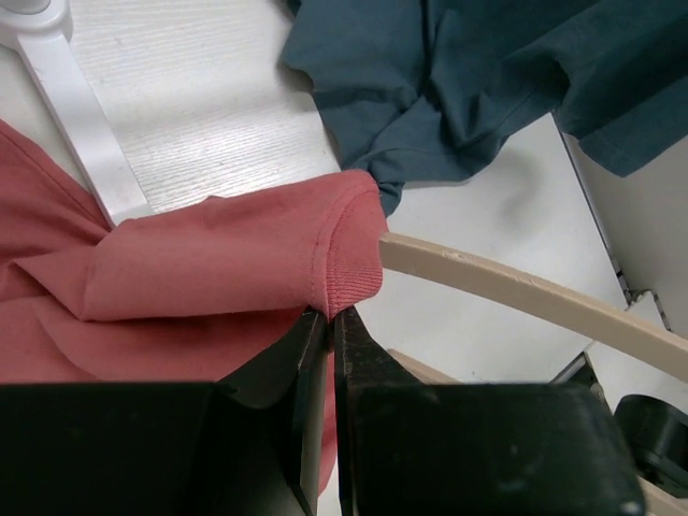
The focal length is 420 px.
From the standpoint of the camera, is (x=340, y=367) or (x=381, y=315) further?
(x=381, y=315)

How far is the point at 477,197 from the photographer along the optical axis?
50.2 centimetres

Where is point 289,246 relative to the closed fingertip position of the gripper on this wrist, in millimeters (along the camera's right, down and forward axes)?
(-14, -22, -4)

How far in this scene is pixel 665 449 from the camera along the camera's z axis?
1.234 ft

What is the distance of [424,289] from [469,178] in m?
0.15

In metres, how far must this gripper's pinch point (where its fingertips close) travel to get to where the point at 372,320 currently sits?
0.27

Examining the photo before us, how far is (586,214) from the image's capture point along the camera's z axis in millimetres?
602

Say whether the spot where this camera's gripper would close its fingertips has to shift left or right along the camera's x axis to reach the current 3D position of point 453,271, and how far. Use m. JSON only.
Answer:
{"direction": "right", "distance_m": 0.045}

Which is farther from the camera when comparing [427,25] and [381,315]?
[427,25]

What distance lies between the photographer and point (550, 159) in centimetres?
58.2

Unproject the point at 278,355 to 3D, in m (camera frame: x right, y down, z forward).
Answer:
(-0.015, 0.020, 0.094)

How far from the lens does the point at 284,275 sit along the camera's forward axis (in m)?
0.14

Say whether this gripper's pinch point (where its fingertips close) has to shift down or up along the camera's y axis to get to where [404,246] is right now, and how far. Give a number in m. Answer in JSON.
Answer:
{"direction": "up", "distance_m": 0.023}

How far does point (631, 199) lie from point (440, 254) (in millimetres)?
601

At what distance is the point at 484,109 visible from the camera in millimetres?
440

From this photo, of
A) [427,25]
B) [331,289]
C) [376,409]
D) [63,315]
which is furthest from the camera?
[427,25]

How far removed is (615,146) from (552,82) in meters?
0.09

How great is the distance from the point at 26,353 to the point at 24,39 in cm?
22.0

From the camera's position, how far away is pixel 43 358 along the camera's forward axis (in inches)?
8.66

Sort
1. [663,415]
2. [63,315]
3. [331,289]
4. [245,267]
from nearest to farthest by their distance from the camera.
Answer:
1. [331,289]
2. [245,267]
3. [63,315]
4. [663,415]

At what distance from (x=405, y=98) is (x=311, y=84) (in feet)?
0.34

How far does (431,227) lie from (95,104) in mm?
328

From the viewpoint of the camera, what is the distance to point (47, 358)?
0.722 ft

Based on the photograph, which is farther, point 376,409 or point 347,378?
point 347,378

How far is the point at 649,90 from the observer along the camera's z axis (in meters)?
0.37

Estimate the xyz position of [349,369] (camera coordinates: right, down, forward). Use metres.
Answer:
(0.001, 0.021, 0.085)

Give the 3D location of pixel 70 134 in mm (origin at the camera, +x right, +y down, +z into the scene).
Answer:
(-196, -92, 295)
